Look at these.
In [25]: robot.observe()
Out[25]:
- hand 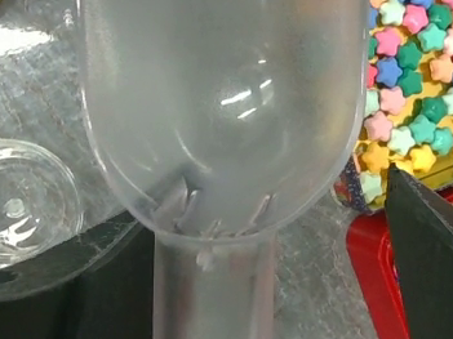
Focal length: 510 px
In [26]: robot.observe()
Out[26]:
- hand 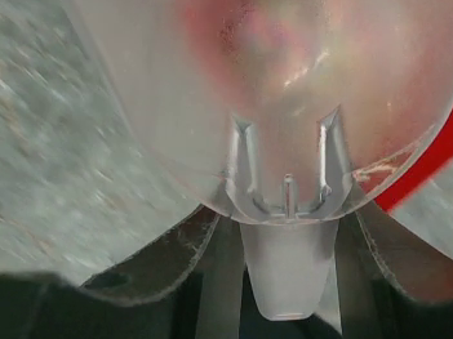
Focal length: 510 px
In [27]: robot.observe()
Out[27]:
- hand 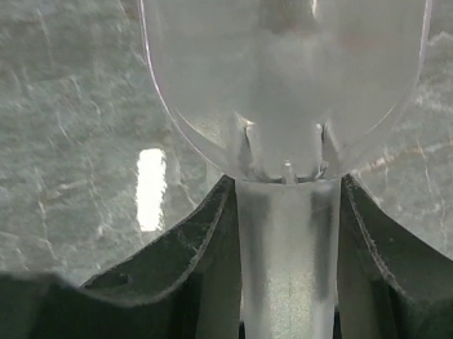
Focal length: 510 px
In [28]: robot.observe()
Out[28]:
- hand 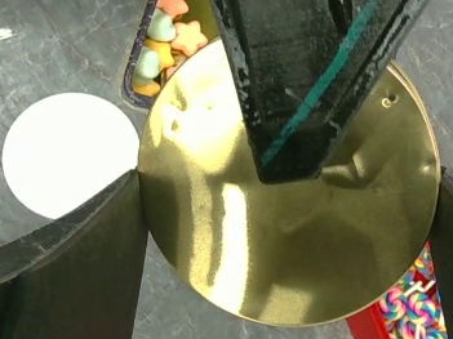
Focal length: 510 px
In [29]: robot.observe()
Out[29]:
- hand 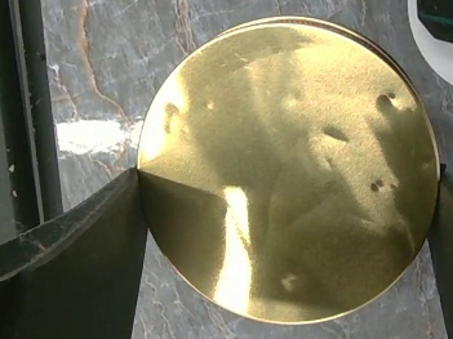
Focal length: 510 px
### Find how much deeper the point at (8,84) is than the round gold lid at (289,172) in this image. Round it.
0.10m

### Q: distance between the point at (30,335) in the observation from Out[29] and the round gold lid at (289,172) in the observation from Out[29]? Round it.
0.07m

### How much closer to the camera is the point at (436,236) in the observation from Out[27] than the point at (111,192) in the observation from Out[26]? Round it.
0.09m

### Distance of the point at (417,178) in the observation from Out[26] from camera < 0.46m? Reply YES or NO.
YES

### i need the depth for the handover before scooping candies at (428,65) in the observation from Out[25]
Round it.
0.39m

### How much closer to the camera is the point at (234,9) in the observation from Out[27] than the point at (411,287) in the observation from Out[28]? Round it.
0.27m

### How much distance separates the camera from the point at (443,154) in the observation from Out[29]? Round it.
0.21m

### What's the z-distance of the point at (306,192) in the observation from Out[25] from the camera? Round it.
0.11m

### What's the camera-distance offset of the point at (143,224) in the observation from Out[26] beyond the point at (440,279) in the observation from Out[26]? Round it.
0.24m

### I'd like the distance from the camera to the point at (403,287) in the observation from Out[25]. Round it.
0.13m

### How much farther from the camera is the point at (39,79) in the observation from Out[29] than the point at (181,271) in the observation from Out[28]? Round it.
0.08m

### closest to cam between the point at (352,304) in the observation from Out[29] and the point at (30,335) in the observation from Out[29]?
the point at (30,335) in the observation from Out[29]

